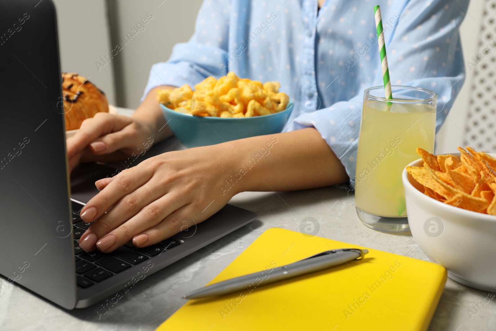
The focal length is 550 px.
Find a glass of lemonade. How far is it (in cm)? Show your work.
Pixel: (390, 152)
Edges: (373, 228), (405, 87)
Apparent span = sqrt((405 - 373)^2 + (228 - 87)^2) = 145 px
Physical span: about 13.2 cm
Depth = focal length * physical span / apparent span = 550 * 13.2 / 145 = 50.1 cm
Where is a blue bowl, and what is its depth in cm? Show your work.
Pixel: (223, 126)
Edges: (171, 129), (287, 121)
Apparent span = sqrt((287 - 171)^2 + (129 - 121)^2) = 116 px
Physical span: about 13.4 cm
Depth = focal length * physical span / apparent span = 550 * 13.4 / 116 = 63.5 cm
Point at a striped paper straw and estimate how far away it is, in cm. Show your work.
Pixel: (382, 53)
Edges: (376, 5), (390, 104)
Apparent span = sqrt((390 - 376)^2 + (104 - 5)^2) = 100 px
Physical span: about 9.0 cm
Depth = focal length * physical span / apparent span = 550 * 9.0 / 100 = 49.5 cm
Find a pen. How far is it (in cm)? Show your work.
Pixel: (280, 272)
Edges: (183, 297), (366, 249)
Apparent span = sqrt((366 - 183)^2 + (297 - 249)^2) = 189 px
Physical span: about 14.7 cm
Depth = focal length * physical span / apparent span = 550 * 14.7 / 189 = 42.8 cm
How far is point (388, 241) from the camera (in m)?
0.505
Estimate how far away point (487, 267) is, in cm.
42.0
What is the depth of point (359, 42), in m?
0.768
